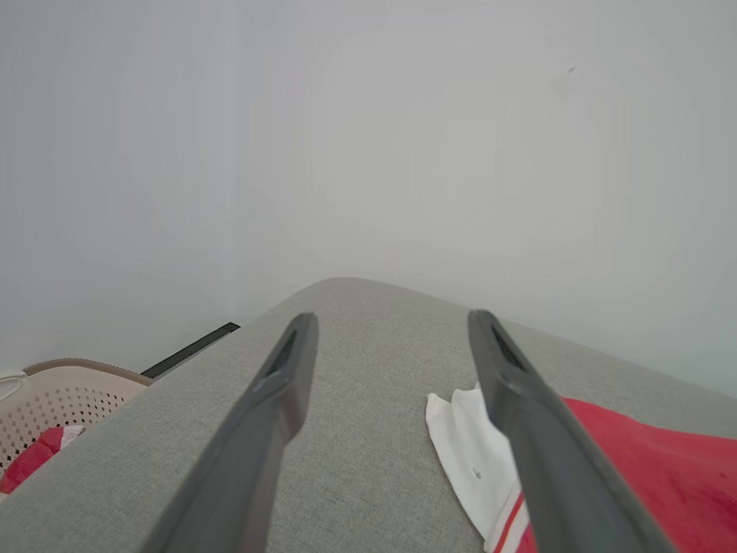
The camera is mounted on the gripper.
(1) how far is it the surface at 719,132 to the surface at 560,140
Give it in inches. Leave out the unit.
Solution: 8.2
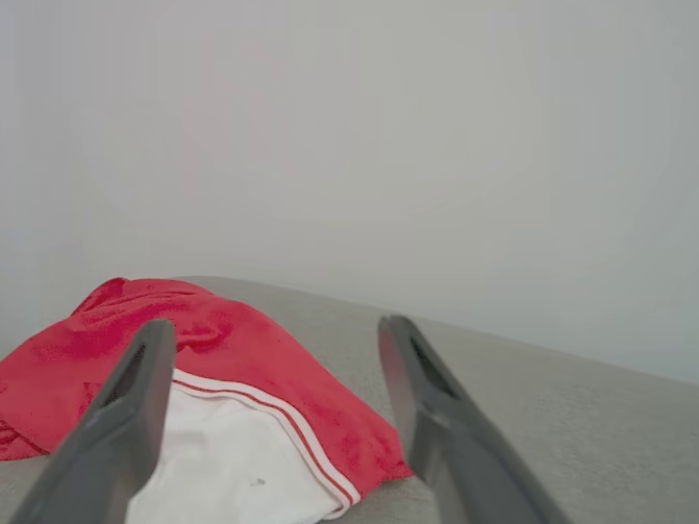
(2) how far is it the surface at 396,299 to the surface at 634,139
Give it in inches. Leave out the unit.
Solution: 13.0
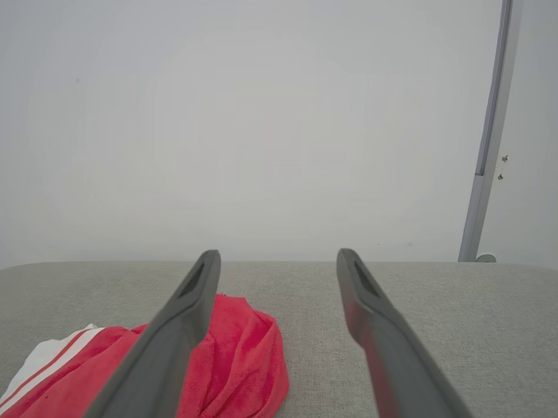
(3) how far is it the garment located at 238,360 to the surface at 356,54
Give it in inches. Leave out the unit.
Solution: 20.5
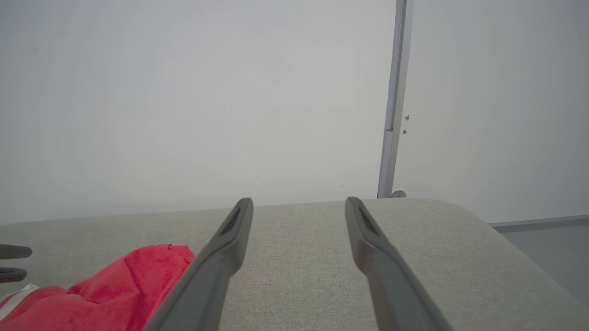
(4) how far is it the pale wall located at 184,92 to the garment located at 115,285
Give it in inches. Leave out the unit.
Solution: 16.9
